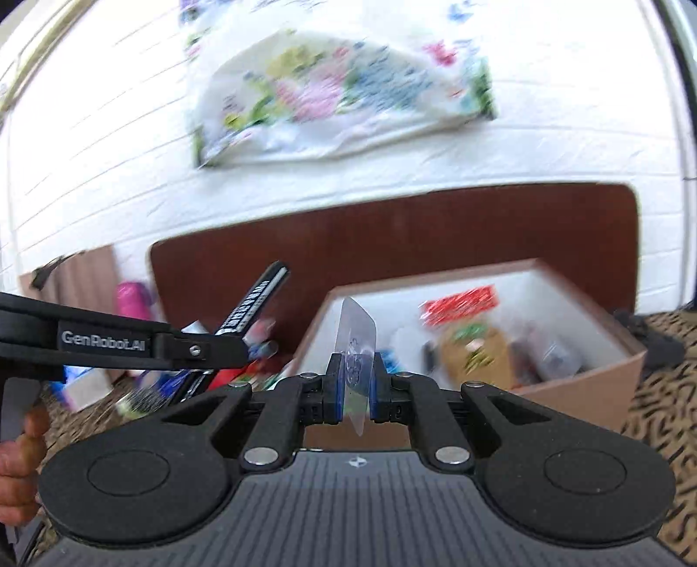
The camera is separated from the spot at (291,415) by 72 mm.
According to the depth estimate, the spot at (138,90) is 442 mm from the camera.
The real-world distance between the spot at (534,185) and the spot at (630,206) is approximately 190 mm.
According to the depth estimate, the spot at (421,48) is 340 mm from the camera.
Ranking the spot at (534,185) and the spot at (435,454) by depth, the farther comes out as the spot at (534,185).
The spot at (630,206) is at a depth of 380 mm.
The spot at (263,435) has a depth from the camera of 63 mm.
